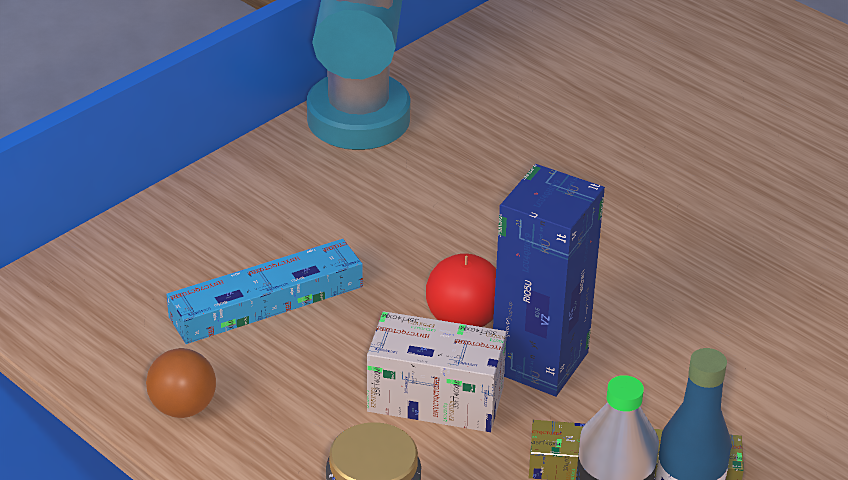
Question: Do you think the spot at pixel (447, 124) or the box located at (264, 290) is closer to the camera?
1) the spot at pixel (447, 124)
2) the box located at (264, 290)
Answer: 2

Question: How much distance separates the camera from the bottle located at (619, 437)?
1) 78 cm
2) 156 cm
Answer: 2

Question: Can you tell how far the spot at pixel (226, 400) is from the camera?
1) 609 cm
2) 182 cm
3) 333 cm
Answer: 2

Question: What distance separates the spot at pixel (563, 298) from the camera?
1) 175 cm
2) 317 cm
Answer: 1

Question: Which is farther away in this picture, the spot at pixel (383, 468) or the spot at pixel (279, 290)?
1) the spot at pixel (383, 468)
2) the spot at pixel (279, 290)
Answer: 2

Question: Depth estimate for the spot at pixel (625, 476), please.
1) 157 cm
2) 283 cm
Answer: 1

